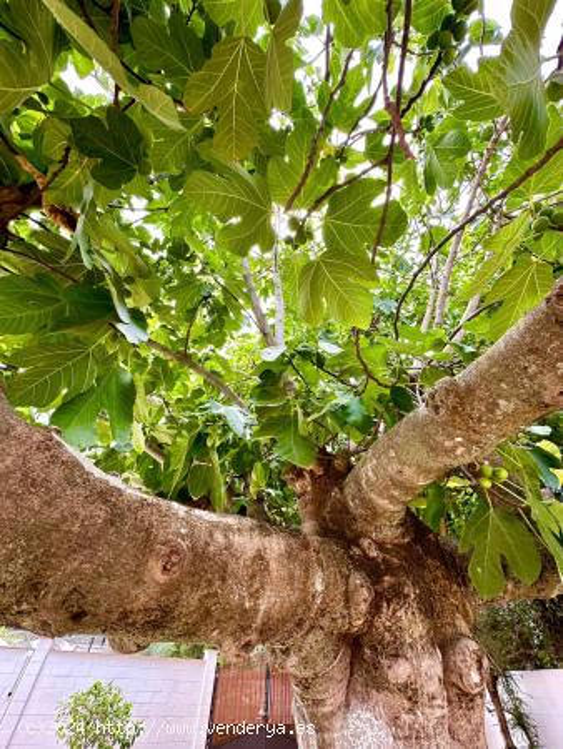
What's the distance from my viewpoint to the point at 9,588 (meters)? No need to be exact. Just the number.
1.04
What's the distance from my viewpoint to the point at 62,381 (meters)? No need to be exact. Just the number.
1.23
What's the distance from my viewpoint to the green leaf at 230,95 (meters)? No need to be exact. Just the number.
0.84
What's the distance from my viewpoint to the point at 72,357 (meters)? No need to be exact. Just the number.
1.21
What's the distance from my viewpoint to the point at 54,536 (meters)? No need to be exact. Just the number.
1.09
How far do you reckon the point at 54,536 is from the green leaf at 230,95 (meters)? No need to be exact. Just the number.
0.89
